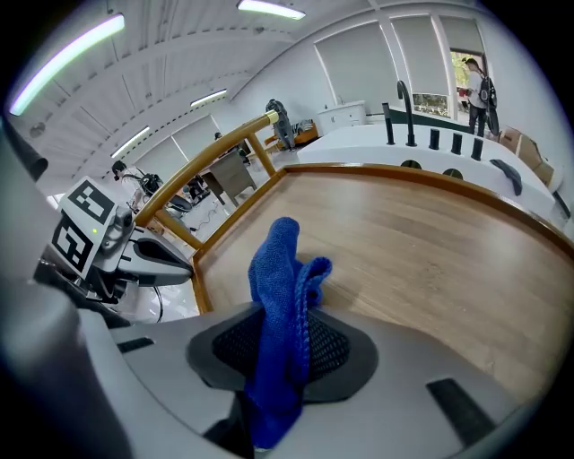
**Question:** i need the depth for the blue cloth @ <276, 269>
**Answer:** Around 10.3cm

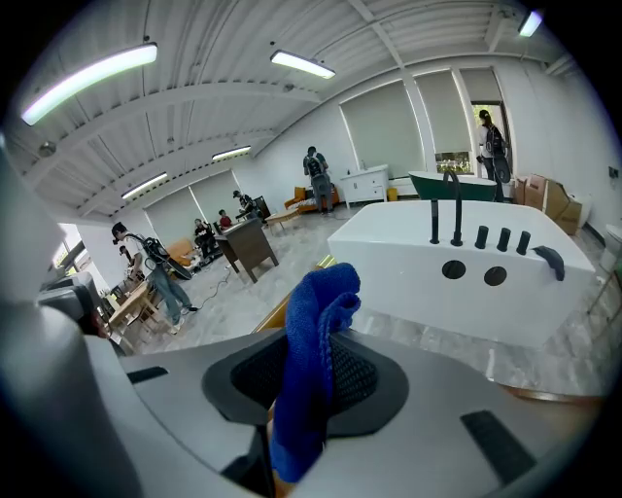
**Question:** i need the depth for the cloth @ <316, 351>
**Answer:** Around 9.0cm

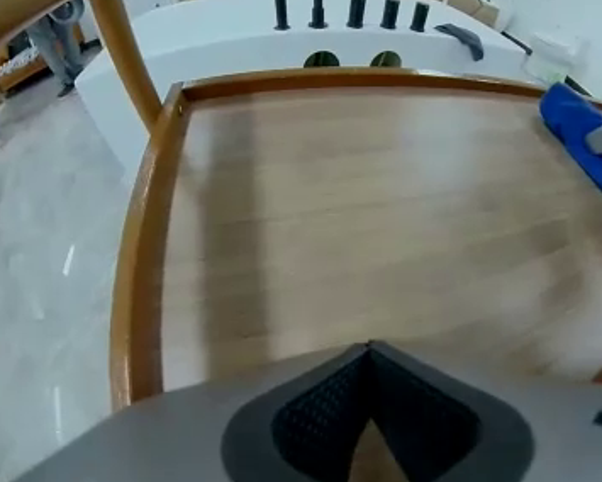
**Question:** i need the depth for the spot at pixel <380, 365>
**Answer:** Around 9.3cm

